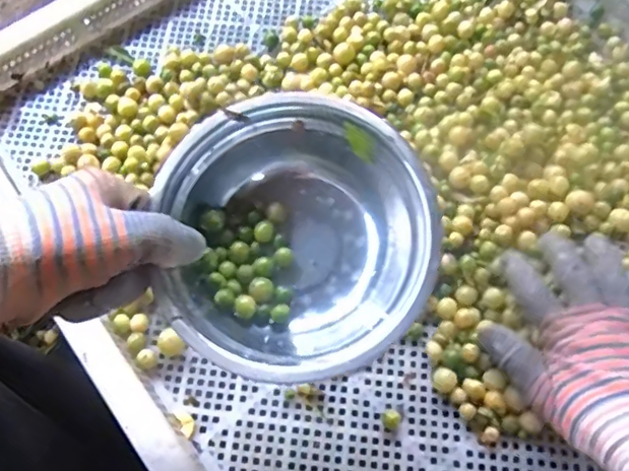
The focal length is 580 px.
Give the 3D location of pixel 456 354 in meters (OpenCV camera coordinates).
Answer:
(0.103, 0.087, 0.427)

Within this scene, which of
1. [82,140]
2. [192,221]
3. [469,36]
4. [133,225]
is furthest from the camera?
[469,36]

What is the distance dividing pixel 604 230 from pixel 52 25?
1.689 ft

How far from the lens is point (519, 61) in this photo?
1.766 ft

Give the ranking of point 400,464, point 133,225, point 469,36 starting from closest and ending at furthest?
point 133,225 < point 400,464 < point 469,36

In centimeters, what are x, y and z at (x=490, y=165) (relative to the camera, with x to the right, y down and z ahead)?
(14.1, -5.6, 47.4)

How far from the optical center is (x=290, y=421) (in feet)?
1.364

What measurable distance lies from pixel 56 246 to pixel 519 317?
32.7 cm

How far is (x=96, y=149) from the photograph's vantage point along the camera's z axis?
49.5 cm

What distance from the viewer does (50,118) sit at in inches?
20.50

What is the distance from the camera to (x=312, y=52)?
0.545 m

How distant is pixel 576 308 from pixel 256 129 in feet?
0.821

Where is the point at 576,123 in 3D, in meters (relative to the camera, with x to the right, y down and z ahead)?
(0.227, -0.098, 0.516)

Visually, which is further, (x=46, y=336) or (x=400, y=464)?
(x=46, y=336)

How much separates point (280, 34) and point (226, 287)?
32.4 centimetres

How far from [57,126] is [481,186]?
37.6 cm

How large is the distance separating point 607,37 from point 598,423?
1.236 ft

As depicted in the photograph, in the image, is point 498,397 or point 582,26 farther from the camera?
point 582,26

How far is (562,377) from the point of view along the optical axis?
1.224 feet

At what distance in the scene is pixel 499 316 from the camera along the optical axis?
440 mm

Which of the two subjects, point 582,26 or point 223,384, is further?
point 582,26

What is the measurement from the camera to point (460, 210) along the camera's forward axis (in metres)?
0.460

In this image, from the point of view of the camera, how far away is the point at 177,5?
578 mm
